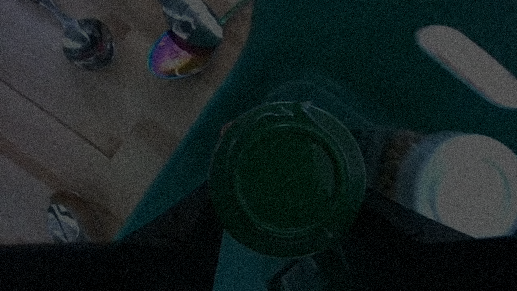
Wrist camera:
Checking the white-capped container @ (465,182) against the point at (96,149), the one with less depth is the white-capped container @ (465,182).
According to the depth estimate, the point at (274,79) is nineteen centimetres from the camera.
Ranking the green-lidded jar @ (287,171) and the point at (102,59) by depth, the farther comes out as the point at (102,59).
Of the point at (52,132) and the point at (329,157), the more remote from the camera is the point at (52,132).
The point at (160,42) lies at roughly eighteen centimetres from the camera.
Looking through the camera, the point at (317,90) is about twenty centimetres away.
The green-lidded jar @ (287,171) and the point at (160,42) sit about fifteen centimetres from each other.
